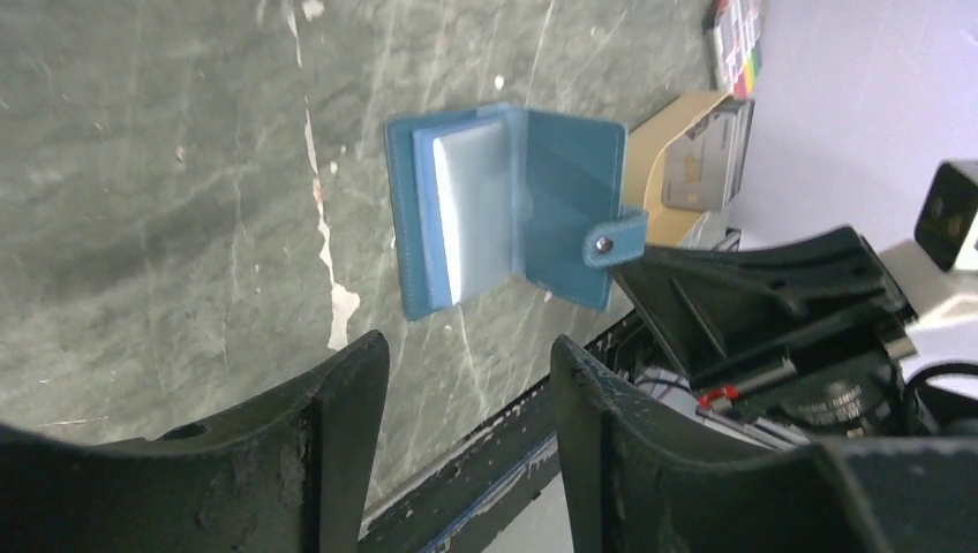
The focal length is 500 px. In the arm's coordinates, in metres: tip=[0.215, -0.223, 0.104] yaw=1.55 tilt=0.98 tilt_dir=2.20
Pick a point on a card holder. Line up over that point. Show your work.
Card holder: pixel (504, 169)
Where the gripper would land: (295, 265)
Gap right in the image ≈ 0.118 m
Gap up in the image ≈ 0.028 m
Image right, in the arm's axes = (cos(yaw), sin(yaw)) = (cos(1.55), sin(1.55)) = (0.021, 1.000)
Image up, in the arm's axes = (-sin(yaw), cos(yaw)) = (-1.000, 0.021)
Move = gap right × image right + gap up × image up = 0.118 × (0.021, 1.000) + 0.028 × (-1.000, 0.021) = (-0.026, 0.119) m
New position = tip + move = (0.215, -0.223) + (-0.026, 0.119) = (0.189, -0.104) m
Length of the move = √((-0.026)² + 0.119²) = 0.122 m
Lined up before the move (within 0.02 m)? 0.122 ≥ 0.02, so no
